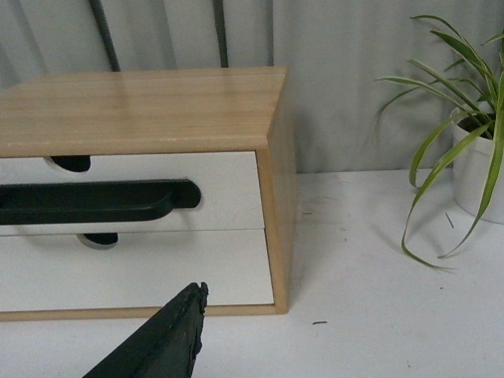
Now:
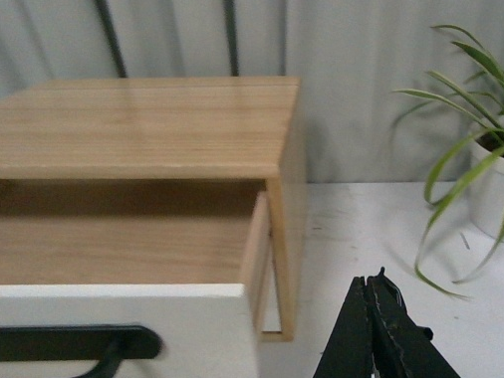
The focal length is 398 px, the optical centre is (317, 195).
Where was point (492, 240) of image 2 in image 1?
[474, 218]
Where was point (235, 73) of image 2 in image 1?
[225, 65]
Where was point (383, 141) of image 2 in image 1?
[369, 130]
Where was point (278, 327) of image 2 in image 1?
[271, 300]
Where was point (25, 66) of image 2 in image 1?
[20, 63]
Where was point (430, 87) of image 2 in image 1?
[412, 74]
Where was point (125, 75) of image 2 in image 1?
[117, 69]
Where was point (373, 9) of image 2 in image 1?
[354, 1]
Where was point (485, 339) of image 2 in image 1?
[469, 307]
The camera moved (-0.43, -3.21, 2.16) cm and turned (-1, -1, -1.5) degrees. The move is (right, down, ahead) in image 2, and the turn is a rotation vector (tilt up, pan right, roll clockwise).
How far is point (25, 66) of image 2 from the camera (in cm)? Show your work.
Match in image 1: (20, 63)
Lens distortion: small
With the camera's turn undone = (20, 63) rotated by (1, 1, 1.5) degrees = (33, 49)
Parallax in y = 49 - 66 = -17 px
Pixels from centre = 49 - 195 = -146 px
Depth = (focal length · move down - pixels from centre · move ahead) / parallax = (398 · (-3.21) - (-146) · 2.16) / (-17) = (-1277.58 - (-315.36)) / (-17) = -962.22 / (-17) = 56.6 cm
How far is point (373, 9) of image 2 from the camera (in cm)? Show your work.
Match in image 1: (354, 1)
Lens distortion: small
With the camera's turn undone = (354, 1) rotated by (1, 1, 1.5) degrees = (367, -7)
Parallax in y = -7 - 9 = -16 px
Pixels from centre = -7 - 195 = -202 px
Depth = (focal length · move down - pixels from centre · move ahead) / parallax = (398 · (-3.21) - (-202) · 2.16) / (-16) = (-1277.58 - (-436.32)) / (-16) = -841.26 / (-16) = 52.6 cm
